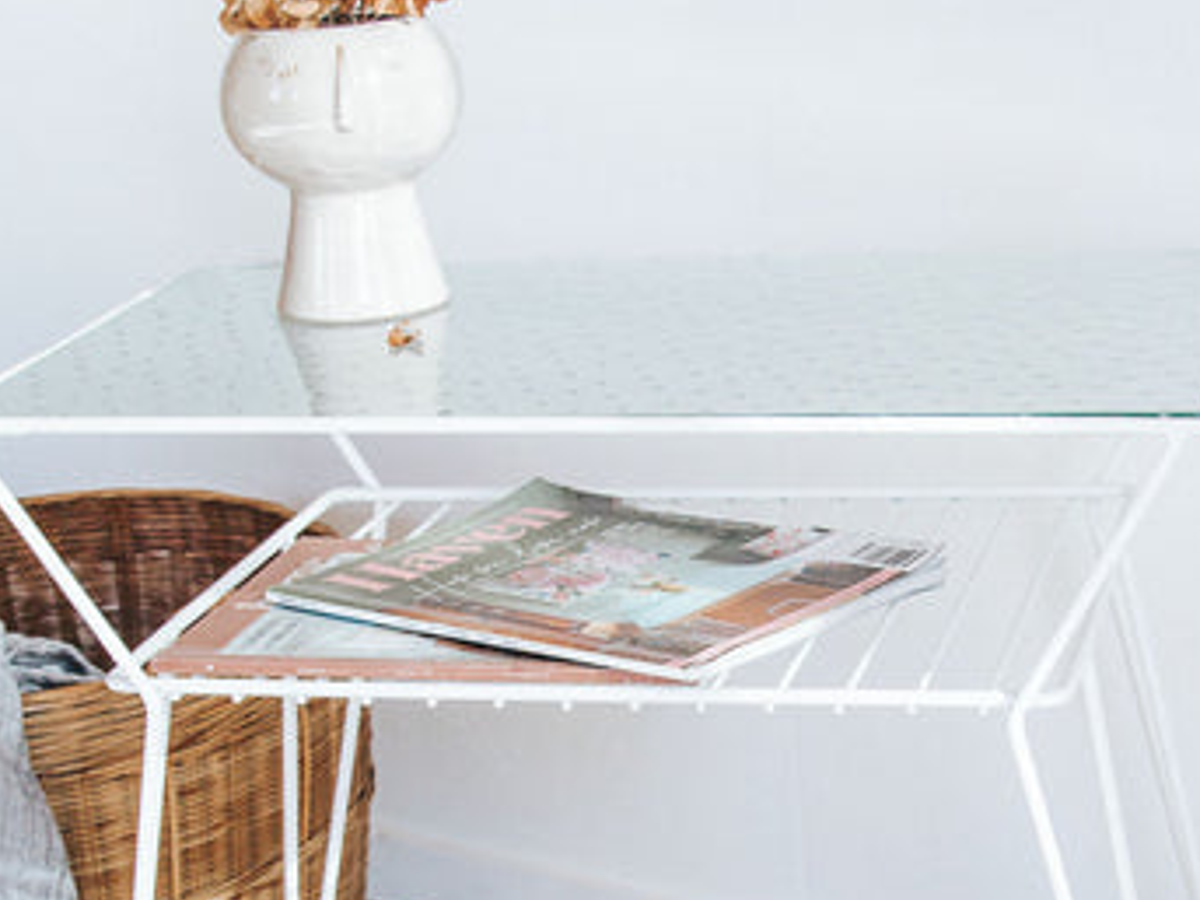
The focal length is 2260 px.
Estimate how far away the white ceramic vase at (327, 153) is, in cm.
142.0
